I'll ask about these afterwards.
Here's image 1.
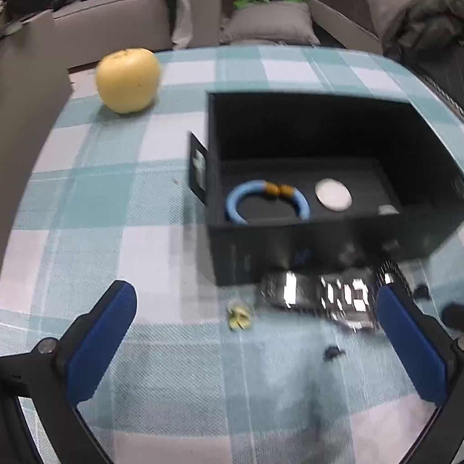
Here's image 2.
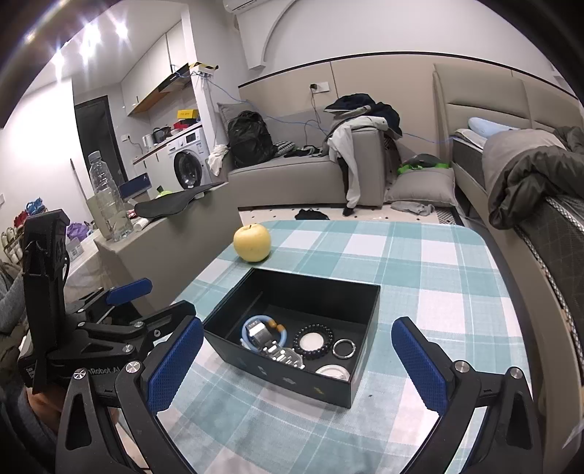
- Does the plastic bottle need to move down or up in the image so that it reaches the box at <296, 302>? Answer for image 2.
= down
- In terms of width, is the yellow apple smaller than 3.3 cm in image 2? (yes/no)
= no
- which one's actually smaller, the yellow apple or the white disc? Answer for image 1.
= white disc
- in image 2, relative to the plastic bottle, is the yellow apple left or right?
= right
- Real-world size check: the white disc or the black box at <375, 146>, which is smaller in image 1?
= white disc
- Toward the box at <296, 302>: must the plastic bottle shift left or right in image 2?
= right
